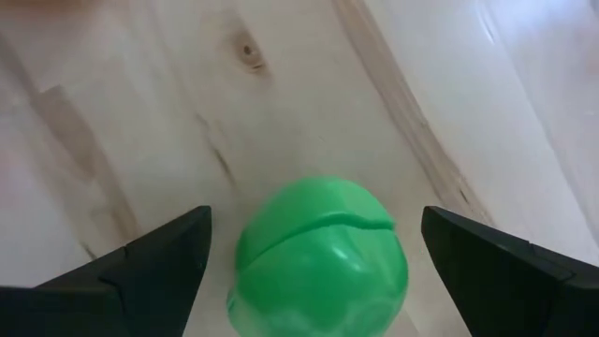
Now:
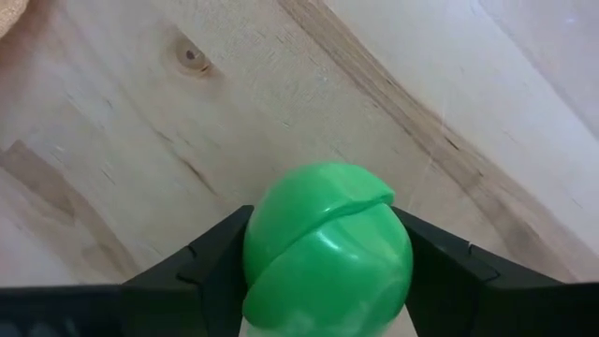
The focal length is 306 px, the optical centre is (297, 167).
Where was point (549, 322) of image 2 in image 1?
on the gripper
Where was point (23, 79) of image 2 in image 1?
[81, 30]
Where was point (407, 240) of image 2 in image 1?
on the gripper
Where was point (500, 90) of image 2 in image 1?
[515, 156]
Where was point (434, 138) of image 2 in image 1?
[449, 185]
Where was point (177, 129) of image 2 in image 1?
[216, 116]
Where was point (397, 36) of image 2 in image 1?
[438, 84]
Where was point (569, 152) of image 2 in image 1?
[562, 227]
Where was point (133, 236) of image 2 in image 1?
[145, 208]
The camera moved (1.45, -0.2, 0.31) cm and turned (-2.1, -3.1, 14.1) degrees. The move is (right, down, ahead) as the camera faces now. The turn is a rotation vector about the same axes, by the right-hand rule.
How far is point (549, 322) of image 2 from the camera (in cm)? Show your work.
In image 1: it moves with the camera, so can't triangulate
Depth ≈ 4.6 cm
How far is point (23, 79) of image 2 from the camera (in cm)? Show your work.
In image 1: (81, 30)
Lens distortion: small
Without the rotation = (81, 30) rotated by (2.1, 3.1, -14.1) degrees = (75, 76)
Parallax in x = 75 - 23 = 52 px
Pixels from centre = 75 - 297 = -222 px
Depth = (focal length · move right - pixels from centre · move ahead) / parallax = (306 · 1.45 - (-222) · 0.31) / 52 = (443.7 - (-68.82)) / 52 = 512.52 / 52 = 9.9 cm
